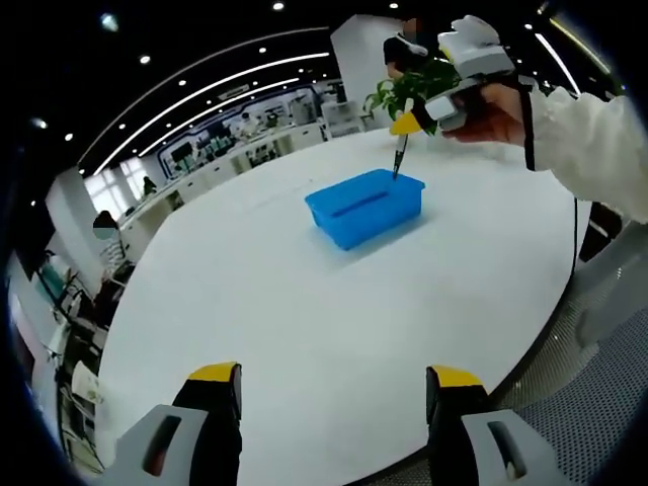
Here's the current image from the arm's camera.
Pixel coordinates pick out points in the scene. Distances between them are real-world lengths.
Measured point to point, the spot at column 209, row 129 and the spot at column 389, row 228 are 586 centimetres apart.
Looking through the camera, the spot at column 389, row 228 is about 32 centimetres away.
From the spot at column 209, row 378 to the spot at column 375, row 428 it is 13 centimetres.
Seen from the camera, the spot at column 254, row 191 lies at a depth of 62 centimetres.
